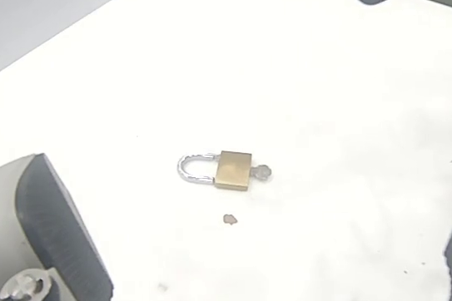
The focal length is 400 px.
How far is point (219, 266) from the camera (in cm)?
34.0
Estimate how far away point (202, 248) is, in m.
0.350
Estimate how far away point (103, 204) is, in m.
0.367
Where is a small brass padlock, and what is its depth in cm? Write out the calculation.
Position in the image: (236, 169)
Edges: (178, 164), (271, 175)
Size in the image = sqrt((271 - 178)^2 + (175 - 164)^2) = 94 px
True size ≈ 9.6 cm
Depth = focal length * true size / size in the image = 400 * 9.6 / 94 = 40.9 cm
